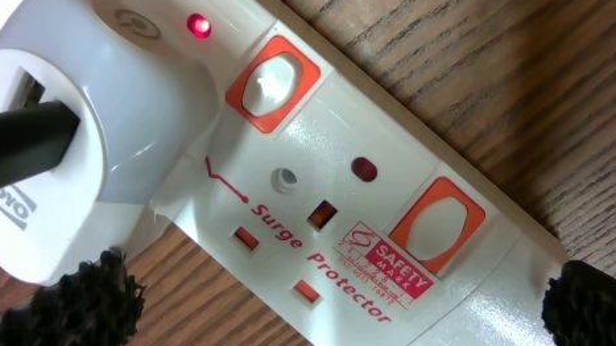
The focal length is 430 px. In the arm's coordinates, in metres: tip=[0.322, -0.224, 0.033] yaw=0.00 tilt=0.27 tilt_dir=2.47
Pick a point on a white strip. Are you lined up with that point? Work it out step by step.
White strip: at (327, 198)
Where the gripper would land: (363, 245)
Gap right in the image ≈ -0.009 m
Gap up in the image ≈ 0.012 m
Image right, in the arm's axes = (cos(yaw), sin(yaw)) = (cos(0.00), sin(0.00)) = (1.000, 0.000)
Image up, in the arm's axes = (-sin(yaw), cos(yaw)) = (0.000, 1.000)
Move = gap right × image right + gap up × image up = -0.009 × (1.000, 0.000) + 0.012 × (0.000, 1.000) = (-0.009, 0.012) m
New position = tip + move = (0.322, -0.224) + (-0.009, 0.012) = (0.313, -0.212) m
Distance to move = √((-0.009)² + 0.012²) = 0.015 m
Lined up (within 0.02 m)? 0.015 < 0.02, so yes
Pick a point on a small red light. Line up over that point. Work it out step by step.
Small red light: at (201, 27)
Where the gripper would land: (363, 245)
Gap right in the image ≈ -0.043 m
Gap up in the image ≈ 0.054 m
Image right, in the arm's axes = (cos(yaw), sin(yaw)) = (cos(0.00), sin(0.00)) = (1.000, 0.000)
Image up, in the arm's axes = (-sin(yaw), cos(yaw)) = (0.000, 1.000)
Move = gap right × image right + gap up × image up = -0.043 × (1.000, 0.000) + 0.054 × (0.000, 1.000) = (-0.043, 0.054) m
New position = tip + move = (0.322, -0.224) + (-0.043, 0.054) = (0.279, -0.170) m
Distance to move = √((-0.043)² + 0.054²) = 0.069 m
Lined up already (within 0.02 m)? 0.069 ≥ 0.02, so no
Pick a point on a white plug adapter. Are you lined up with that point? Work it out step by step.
White plug adapter: at (78, 153)
Where the gripper would land: (363, 245)
Gap right in the image ≈ -0.049 m
Gap up in the image ≈ 0.032 m
Image right, in the arm's axes = (cos(yaw), sin(yaw)) = (cos(0.00), sin(0.00)) = (1.000, 0.000)
Image up, in the arm's axes = (-sin(yaw), cos(yaw)) = (0.000, 1.000)
Move = gap right × image right + gap up × image up = -0.049 × (1.000, 0.000) + 0.032 × (0.000, 1.000) = (-0.049, 0.032) m
New position = tip + move = (0.322, -0.224) + (-0.049, 0.032) = (0.273, -0.192) m
Distance to move = √((-0.049)² + 0.032²) = 0.059 m
Lined up (within 0.02 m)? 0.059 ≥ 0.02, so no
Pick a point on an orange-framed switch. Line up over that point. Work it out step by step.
Orange-framed switch: at (273, 83)
Where the gripper would land: (363, 245)
Gap right in the image ≈ -0.024 m
Gap up in the image ≈ 0.040 m
Image right, in the arm's axes = (cos(yaw), sin(yaw)) = (cos(0.00), sin(0.00)) = (1.000, 0.000)
Image up, in the arm's axes = (-sin(yaw), cos(yaw)) = (0.000, 1.000)
Move = gap right × image right + gap up × image up = -0.024 × (1.000, 0.000) + 0.040 × (0.000, 1.000) = (-0.024, 0.040) m
New position = tip + move = (0.322, -0.224) + (-0.024, 0.040) = (0.298, -0.184) m
Distance to move = √((-0.024)² + 0.040²) = 0.047 m
Lined up already (within 0.02 m)? 0.047 ≥ 0.02, so no
